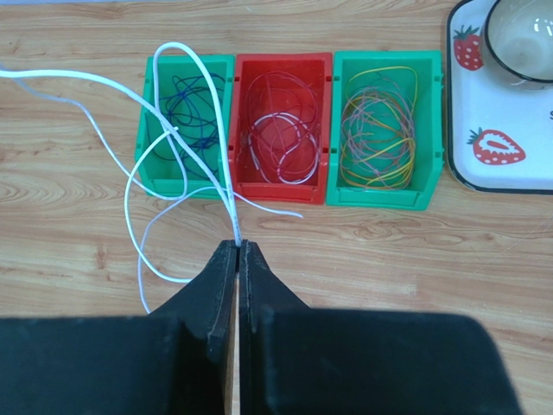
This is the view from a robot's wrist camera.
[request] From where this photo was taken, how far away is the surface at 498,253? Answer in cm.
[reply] 48 cm
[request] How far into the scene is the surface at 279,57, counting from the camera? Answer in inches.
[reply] 18 in
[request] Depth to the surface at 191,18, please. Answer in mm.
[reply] 569 mm
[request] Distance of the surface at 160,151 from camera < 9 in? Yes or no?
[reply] no
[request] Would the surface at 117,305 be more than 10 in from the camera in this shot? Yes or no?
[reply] yes
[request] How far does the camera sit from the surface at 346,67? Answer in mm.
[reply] 466 mm
